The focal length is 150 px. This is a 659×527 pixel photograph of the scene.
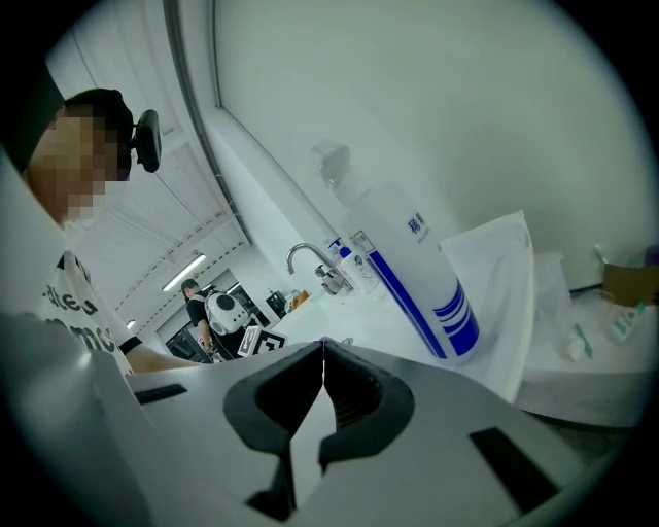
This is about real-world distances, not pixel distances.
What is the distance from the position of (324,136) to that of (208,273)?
4669 mm

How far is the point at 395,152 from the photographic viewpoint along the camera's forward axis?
1.235 ft

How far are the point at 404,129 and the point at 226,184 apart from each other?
101.28 inches

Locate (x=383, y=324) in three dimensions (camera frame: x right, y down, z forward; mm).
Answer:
(110, 116, 283)

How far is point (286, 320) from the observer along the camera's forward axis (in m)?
0.89

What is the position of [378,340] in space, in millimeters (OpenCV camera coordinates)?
(93, 135, 258)

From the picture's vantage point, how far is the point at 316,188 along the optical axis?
76.4 centimetres

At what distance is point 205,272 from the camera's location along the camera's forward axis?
12.192 ft

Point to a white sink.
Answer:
(504,277)

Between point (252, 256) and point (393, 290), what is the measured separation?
14.597 feet

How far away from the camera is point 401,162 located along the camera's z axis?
0.39m

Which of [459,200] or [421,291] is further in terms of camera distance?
[459,200]

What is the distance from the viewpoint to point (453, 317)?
4.05 inches

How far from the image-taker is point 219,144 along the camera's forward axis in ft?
3.09

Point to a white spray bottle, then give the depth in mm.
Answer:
[409,271], 104 mm

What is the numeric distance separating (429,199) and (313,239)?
0.60 m

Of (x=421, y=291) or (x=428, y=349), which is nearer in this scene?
(x=421, y=291)

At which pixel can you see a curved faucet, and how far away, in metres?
[332, 279], 0.533 metres

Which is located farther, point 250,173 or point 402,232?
point 250,173

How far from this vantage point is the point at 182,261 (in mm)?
2682
